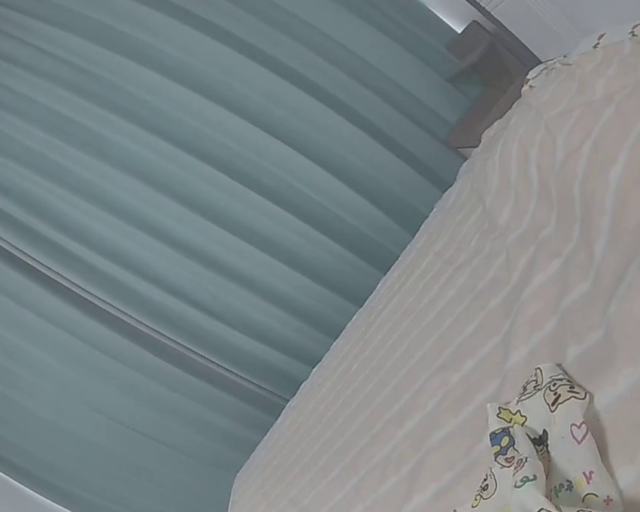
Along the camera's viewing axis, the point at x=461, y=74 is 1.39 m out.
Along the camera's viewing axis, the point at x=508, y=468 is 0.33 m out.
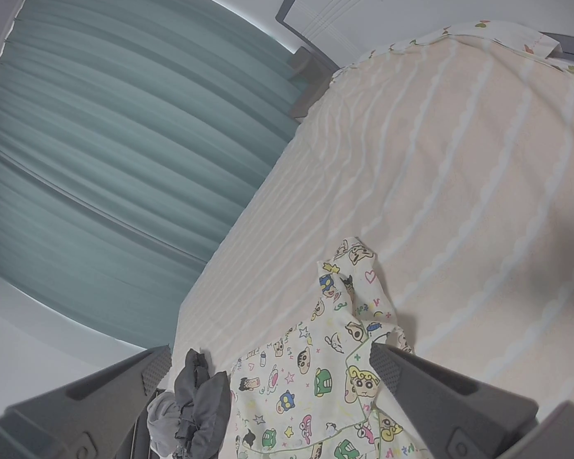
Along the camera's viewing axis, the point at x=301, y=105 is 1.22 m out.
Along the camera's viewing axis, the point at x=121, y=101 is 1.04 m out.
